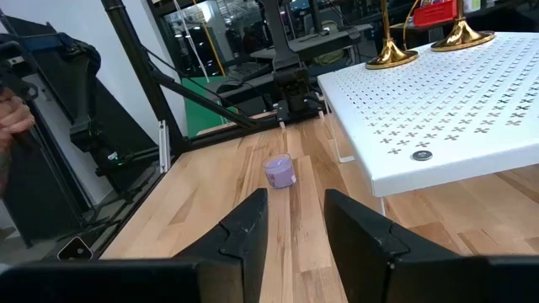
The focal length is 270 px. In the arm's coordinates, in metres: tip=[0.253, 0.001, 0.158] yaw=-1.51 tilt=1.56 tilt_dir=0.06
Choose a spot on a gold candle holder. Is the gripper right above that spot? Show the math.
Gold candle holder: pixel (393, 57)
Going straight down, the gripper lands: below the image
Gap right in the image: about 0.147 m
Gap up in the image: about 0.273 m
Image right, in the arm's axes = (cos(yaw), sin(yaw)) = (cos(-1.51), sin(-1.51)) = (0.061, -0.998)
Image up, in the arm's axes = (-sin(yaw), cos(yaw)) = (0.998, 0.061)
Move = gap right * image right + gap up * image up = 0.147 * (0.061, -0.998) + 0.273 * (0.998, 0.061) = (0.281, -0.130) m
Goal = tip + move = (0.253, 0.001) + (0.281, -0.130) = (0.534, -0.129) m
Length of the move = sqrt(0.281^2 + (-0.130)^2) = 0.310 m
Lined up (within 0.02 m)? 0.310 >= 0.02, so no
